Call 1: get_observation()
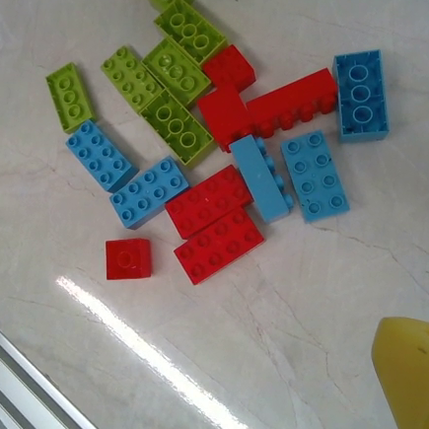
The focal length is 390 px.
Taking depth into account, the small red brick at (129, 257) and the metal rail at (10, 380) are 16.4 centimetres apart.
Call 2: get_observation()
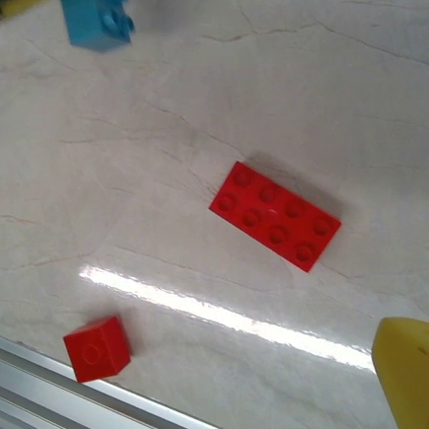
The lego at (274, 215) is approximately 3.2 centimetres in width.
